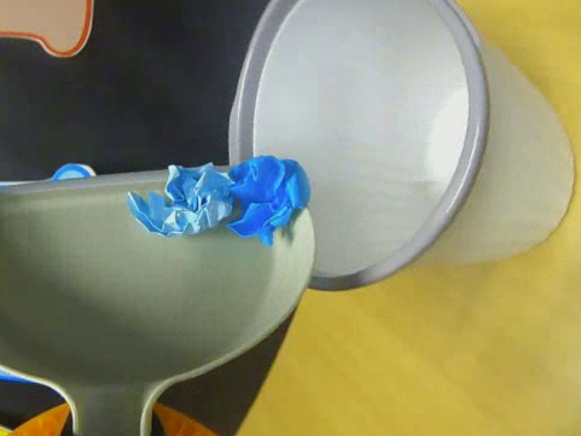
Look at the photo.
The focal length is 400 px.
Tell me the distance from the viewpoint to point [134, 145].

roughly 14.3 in

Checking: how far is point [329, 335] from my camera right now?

roughly 18.1 in

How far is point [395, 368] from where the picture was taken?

roughly 15.0 in

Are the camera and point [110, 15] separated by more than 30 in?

no

